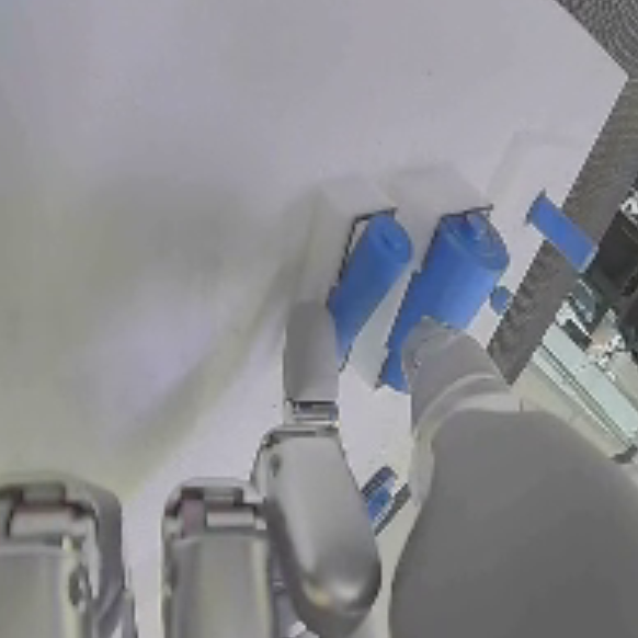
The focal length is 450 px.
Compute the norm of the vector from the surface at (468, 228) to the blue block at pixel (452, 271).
roughly 1.4cm
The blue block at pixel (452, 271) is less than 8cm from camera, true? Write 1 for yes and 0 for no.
0
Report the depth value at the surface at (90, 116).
roughly 7.1cm
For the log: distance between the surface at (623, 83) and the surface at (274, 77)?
roughly 29.6cm
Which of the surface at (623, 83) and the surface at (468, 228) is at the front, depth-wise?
the surface at (468, 228)
